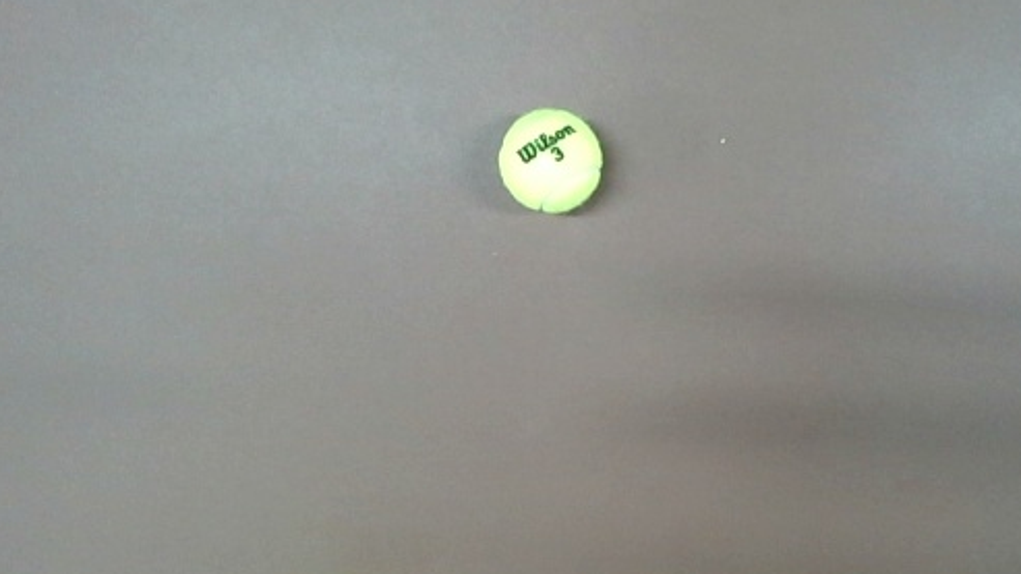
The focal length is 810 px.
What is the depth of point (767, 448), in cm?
62.3
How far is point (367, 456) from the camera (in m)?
0.614
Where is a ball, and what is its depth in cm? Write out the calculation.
Position in the image: (549, 158)
Opposite edges: (550, 108), (550, 212)
Size in the image = 212 - 108 = 104 px
Real size ≈ 6.7 cm
Depth = focal length × real size / size in the image = 810 × 6.7 / 104 = 52.2 cm
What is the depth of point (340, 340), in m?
0.597
